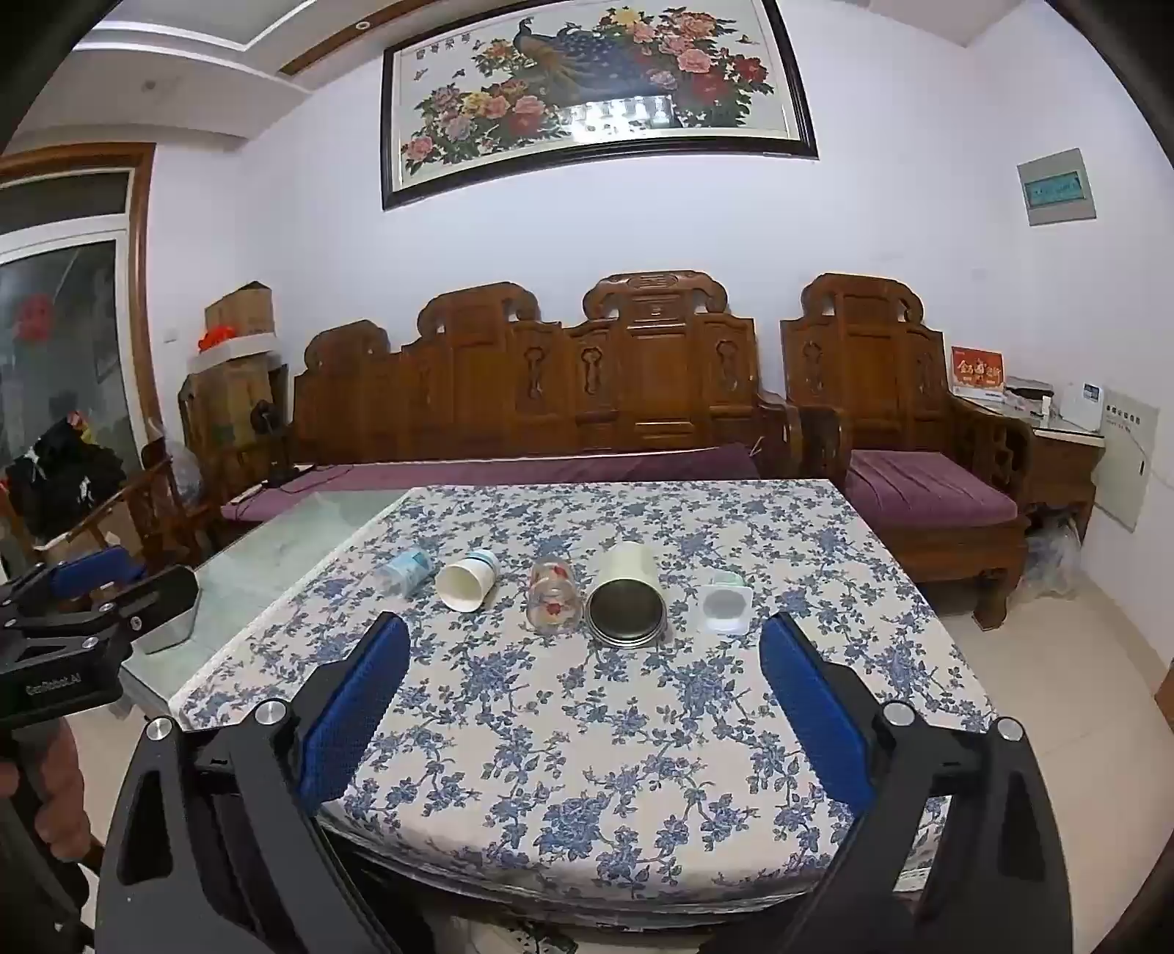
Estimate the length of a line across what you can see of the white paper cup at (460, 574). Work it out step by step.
Physical span ≈ 6.8 cm
Opposite edges: (445, 565), (489, 591)
Span in the image = √((489 - 445)² + (591 - 565)²) = 51 px
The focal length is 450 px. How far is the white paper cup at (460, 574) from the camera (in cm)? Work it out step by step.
Distance from the camera = focal length · physical span / span in the image = 450 · 6.8 / 51 = 60.0 cm
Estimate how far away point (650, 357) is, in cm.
156.1
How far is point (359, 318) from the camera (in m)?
1.799
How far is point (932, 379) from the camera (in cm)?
130.5
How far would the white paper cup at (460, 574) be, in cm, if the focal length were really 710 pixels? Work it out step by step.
Distance from the camera = focal length · physical span / span in the image = 710 · 6.8 / 51 = 94.7 cm
